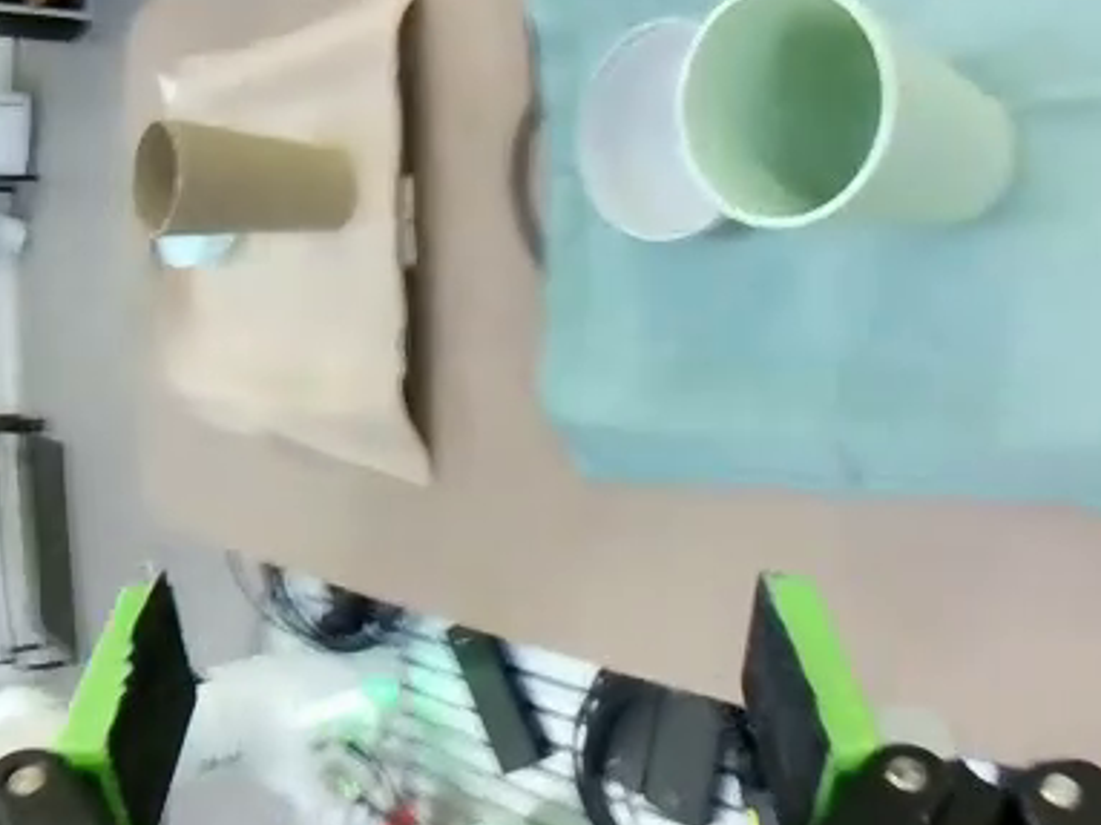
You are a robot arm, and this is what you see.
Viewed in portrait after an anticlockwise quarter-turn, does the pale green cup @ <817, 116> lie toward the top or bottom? top
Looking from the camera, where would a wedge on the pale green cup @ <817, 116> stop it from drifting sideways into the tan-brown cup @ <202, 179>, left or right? left
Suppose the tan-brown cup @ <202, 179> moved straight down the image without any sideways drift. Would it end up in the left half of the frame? yes
